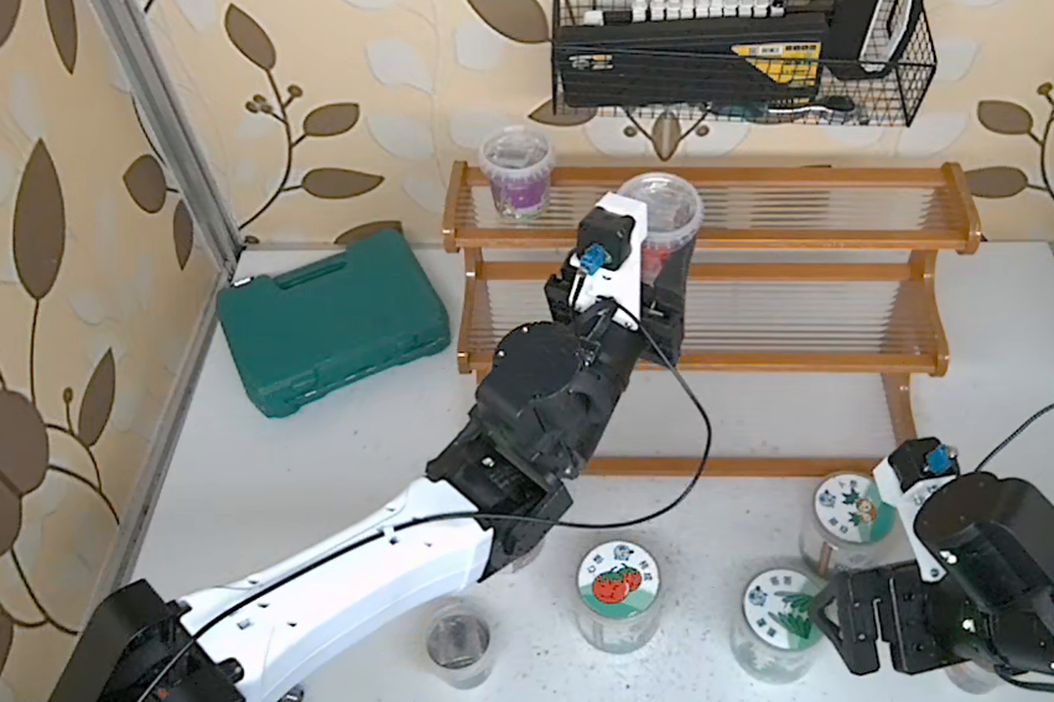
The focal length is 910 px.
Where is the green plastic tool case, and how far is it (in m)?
(310, 333), 1.104 m
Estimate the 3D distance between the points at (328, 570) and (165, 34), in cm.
78.0
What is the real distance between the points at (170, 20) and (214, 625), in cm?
81.3
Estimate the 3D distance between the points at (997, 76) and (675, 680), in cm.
76.4
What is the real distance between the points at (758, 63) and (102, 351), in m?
0.755
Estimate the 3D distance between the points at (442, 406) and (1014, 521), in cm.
71.7
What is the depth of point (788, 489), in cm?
100.3
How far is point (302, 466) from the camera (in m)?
1.043
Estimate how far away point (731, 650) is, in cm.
88.0
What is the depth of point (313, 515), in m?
0.546
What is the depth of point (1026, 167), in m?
1.169
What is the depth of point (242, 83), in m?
1.070
